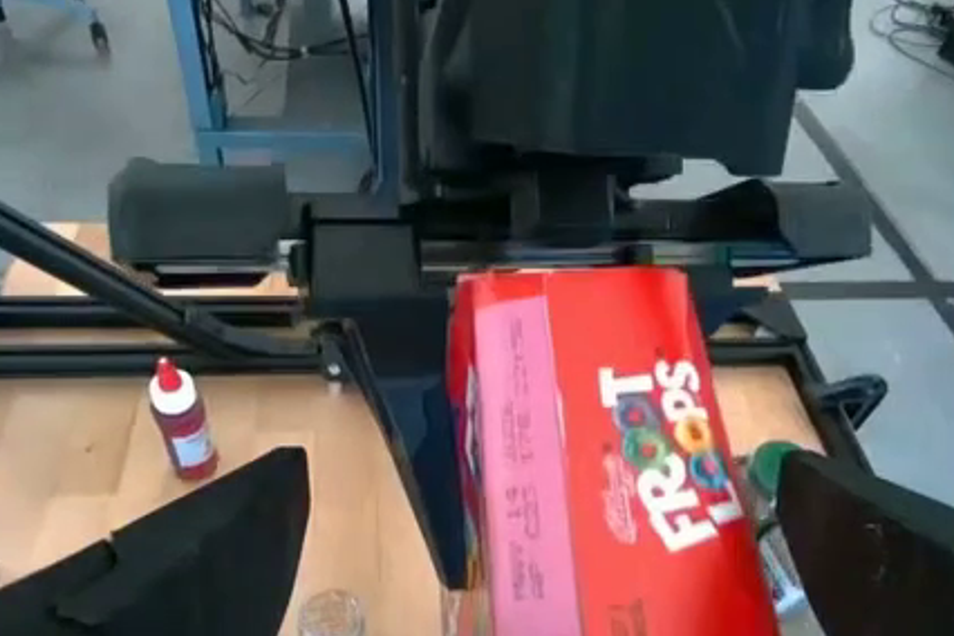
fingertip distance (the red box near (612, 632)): 2.3 centimeters
